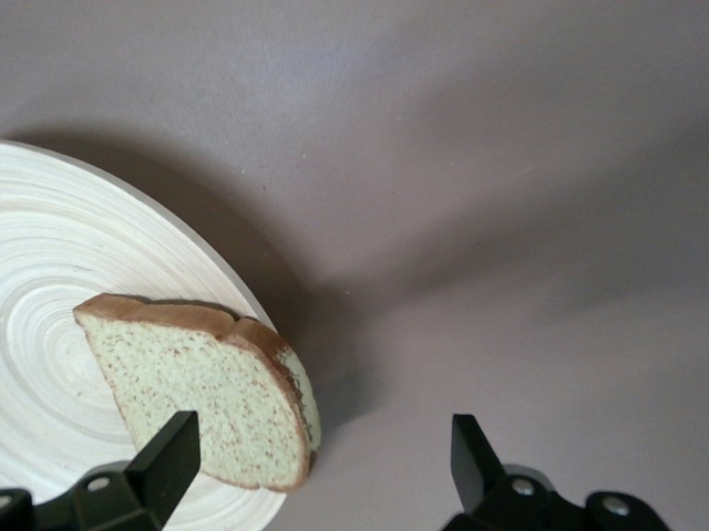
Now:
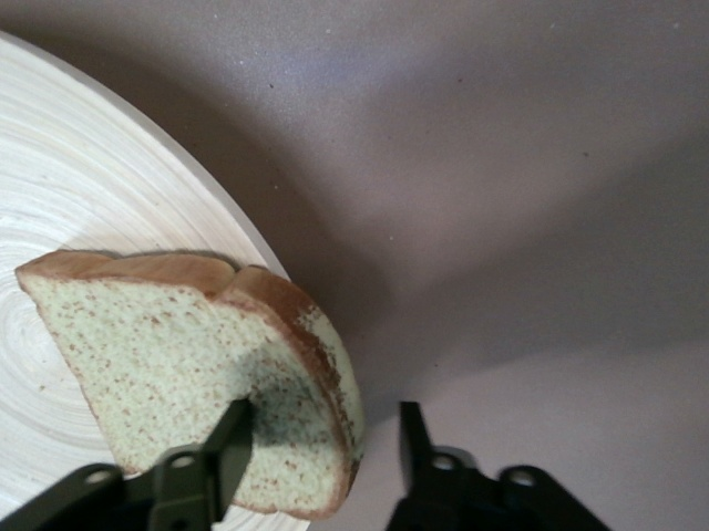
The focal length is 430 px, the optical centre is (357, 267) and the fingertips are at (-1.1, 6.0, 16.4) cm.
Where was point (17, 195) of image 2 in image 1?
[77, 255]
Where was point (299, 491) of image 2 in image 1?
[275, 473]
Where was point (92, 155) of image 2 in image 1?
[137, 236]
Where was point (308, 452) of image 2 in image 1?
[280, 445]
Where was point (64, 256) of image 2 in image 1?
[109, 299]
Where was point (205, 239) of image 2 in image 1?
[215, 296]
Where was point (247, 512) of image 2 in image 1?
[239, 490]
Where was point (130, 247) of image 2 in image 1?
[158, 294]
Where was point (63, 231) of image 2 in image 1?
[109, 281]
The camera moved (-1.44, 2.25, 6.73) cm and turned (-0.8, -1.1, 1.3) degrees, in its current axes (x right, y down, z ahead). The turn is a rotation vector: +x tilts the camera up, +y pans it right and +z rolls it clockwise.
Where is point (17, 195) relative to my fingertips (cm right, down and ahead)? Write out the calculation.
Same point in image 1: (77, 255)
Lens distortion: small
With the camera's turn undone = (77, 255) rotated by (0.8, 1.1, -1.3) degrees = (88, 255)
Disparity in x = 88 - 17 = 71 px
Pixels from centre = 88 - 357 = -269 px
Depth = (focal length * move right - pixels from centre * move ahead) / disparity = (430 * (-1.44) - (-269) * 6.73) / 71 = (-619.2 - (-1810.37)) / 71 = 1191.17 / 71 = 16.8 cm
Right of the camera ≈ -13.5 cm
Down from the camera ≈ -2.9 cm
From the fingertips = (right, down, depth) - fingertips = (-13.5, -2.9, 16.8) - (-1.1, 6.0, 16.4) = (-12.4, -8.9, 0.4) cm
Is that point where the fingertips would close? no
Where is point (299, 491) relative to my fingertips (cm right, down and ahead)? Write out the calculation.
Same point in image 1: (275, 473)
Lens distortion: small
With the camera's turn undone = (275, 473) rotated by (0.8, 1.1, -1.3) degrees = (289, 467)
Disparity in y = 467 - 491 = -24 px
Pixels from centre = 467 - 267 = 200 px
Depth = (focal length * move down - pixels from centre * move ahead) / disparity = (430 * 2.25 - 200 * 6.73) / (-24) = (967.5 - 1346) / (-24) = -378.5 / (-24) = 15.8 cm
Right of the camera = (x - centre x) * depth / focal length = (299 - 357) * 15.8 / 430 = -2.1 cm
Down from the camera = (y - centre y) * depth / focal length = (491 - 267) * 15.8 / 430 = 8.2 cm
From the fingertips = (right, down, depth) - fingertips = (-2.1, 8.2, 15.8) - (-1.1, 6.0, 16.4) = (-1.0, 2.2, -0.6) cm
Is that point where the fingertips would close? no
